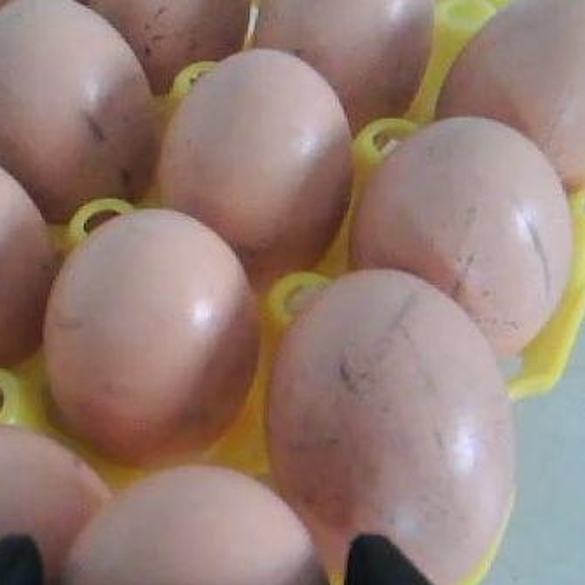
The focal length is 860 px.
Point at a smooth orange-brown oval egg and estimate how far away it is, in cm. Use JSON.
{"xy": [390, 414], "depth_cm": 13.5}
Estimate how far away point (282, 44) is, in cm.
19.9
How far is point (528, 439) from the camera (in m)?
0.210
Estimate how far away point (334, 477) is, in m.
0.140
